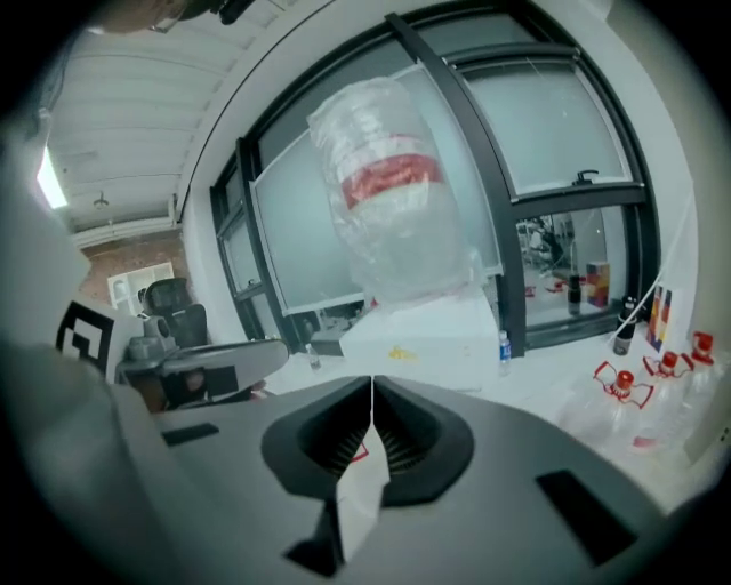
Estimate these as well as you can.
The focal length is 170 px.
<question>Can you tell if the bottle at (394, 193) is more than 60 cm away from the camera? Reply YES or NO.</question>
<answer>NO</answer>
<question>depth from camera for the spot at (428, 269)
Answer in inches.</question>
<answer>Depth: 11.6 in.</answer>
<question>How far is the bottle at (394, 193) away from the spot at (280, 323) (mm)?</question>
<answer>approx 1485 mm</answer>
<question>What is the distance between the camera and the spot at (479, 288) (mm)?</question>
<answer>It's about 306 mm away.</answer>
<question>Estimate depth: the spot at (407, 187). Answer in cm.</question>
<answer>Roughly 24.7 cm.</answer>
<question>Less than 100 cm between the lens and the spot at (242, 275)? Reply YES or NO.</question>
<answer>NO</answer>
